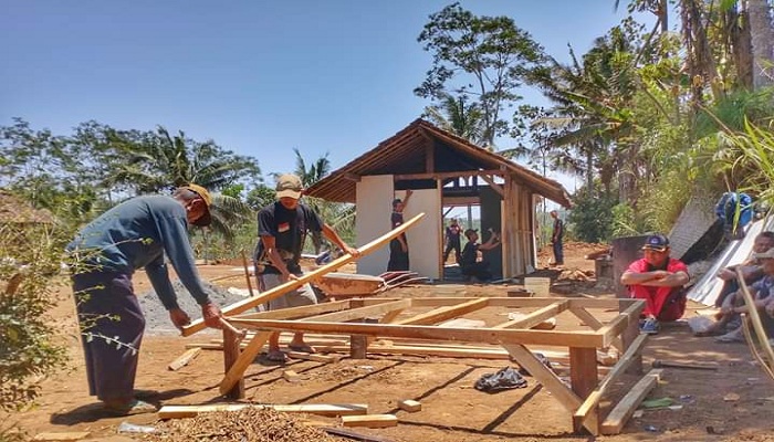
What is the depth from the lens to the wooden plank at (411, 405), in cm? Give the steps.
Opposite edges: (397, 406), (422, 404)
True size across the line of sight ≈ 14.7 cm
Size in pixels = √((422 - 397)² + (406 - 404)²) = 25 px
Focal length ≈ 600 px
Distance from the camera = focal length × true size / size in pixels = 600 × 14.7 / 25 = 352.8 cm
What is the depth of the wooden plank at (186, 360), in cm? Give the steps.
Opposite edges: (169, 370), (200, 347)
True size across the line of sight ≈ 34.5 cm
Size in pixels = √((200 - 169)² + (370 - 347)²) = 39 px
Distance from the camera = focal length × true size / size in pixels = 600 × 34.5 / 39 = 530.8 cm
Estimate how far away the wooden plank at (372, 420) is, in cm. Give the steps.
Opposite edges: (340, 422), (398, 420)
True size across the line of sight ≈ 31.8 cm
Size in pixels = √((398 - 340)² + (422 - 420)²) = 58 px
Distance from the camera = focal length × true size / size in pixels = 600 × 31.8 / 58 = 329.0 cm
